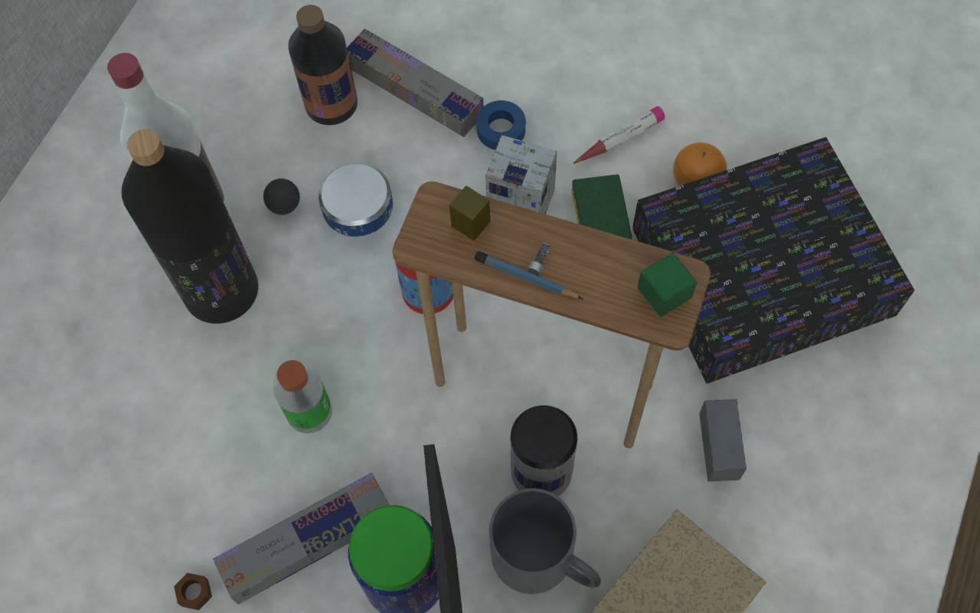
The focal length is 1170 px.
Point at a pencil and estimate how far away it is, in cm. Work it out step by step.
Position in the image: (524, 275)
Edge pixels: (475, 254), (582, 298)
Size in pixels = √((582 - 475)² + (298 - 254)²) = 116 px
Actual size ≈ 10.1 cm
Distance from the camera = focal length · actual size / size in pixels = 1170 · 10.1 / 116 = 101.9 cm
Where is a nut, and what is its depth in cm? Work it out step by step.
Position in the image: (184, 586)
Edge pixels: (180, 604), (205, 578)
Size in pixels = √((205 - 180)² + (604 - 578)²) = 36 px
Actual size ≈ 3.6 cm
Distance from the camera = focal length · actual size / size in pixels = 1170 · 3.6 / 36 = 117.0 cm
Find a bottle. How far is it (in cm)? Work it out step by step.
Position in the image: (322, 67)
Edge pixels: (295, 71), (348, 57)
Size in pixels = √((348 - 295)² + (71 - 57)²) = 55 px
Actual size ≈ 6.4 cm
Distance from the camera = focal length · actual size / size in pixels = 1170 · 6.4 / 55 = 136.1 cm
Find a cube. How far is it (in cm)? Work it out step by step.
Position in the image: (667, 284)
Edge pixels: (647, 299), (686, 269)
Size in pixels = √((686 - 647)² + (299 - 269)²) = 49 px
Actual size ≈ 4.1 cm
Distance from the camera = focal length · actual size / size in pixels = 1170 · 4.1 / 49 = 97.9 cm
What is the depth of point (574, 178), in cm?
141.4
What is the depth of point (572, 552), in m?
1.143
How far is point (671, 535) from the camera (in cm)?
115.0
